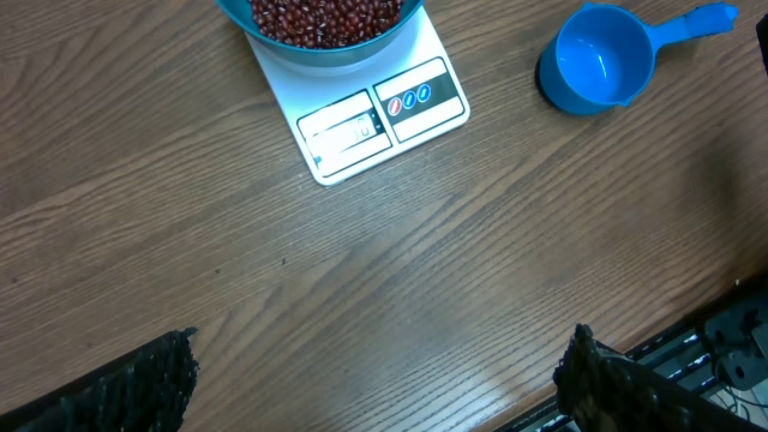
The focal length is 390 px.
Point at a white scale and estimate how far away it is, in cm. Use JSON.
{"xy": [366, 108], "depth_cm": 33.9}
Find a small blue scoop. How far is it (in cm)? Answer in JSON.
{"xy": [598, 58], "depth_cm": 36.4}
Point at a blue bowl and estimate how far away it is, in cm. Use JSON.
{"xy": [345, 55], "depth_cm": 27.0}
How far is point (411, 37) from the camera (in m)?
0.342
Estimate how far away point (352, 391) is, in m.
0.341
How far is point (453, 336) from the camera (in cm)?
35.0
